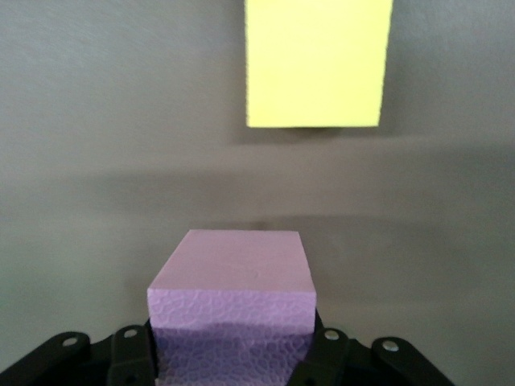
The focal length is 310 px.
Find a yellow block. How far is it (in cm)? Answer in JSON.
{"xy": [319, 61], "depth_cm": 14.0}
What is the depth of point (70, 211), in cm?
24.0
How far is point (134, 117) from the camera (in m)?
0.214
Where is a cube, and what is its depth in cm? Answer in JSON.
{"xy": [232, 301], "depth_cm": 10.8}
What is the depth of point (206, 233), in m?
0.162
